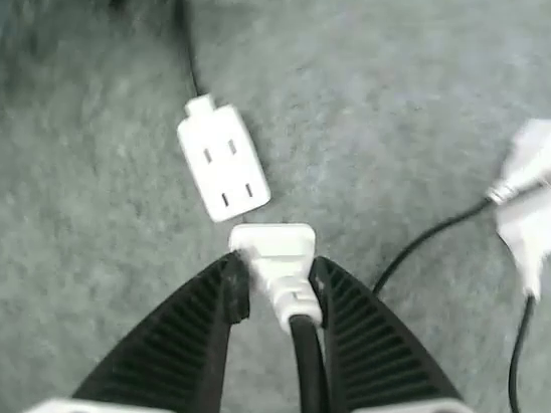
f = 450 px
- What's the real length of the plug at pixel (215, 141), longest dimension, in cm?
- 5.8cm
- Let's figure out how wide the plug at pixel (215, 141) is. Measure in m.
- 0.032m
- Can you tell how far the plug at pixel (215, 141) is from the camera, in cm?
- 21.2cm
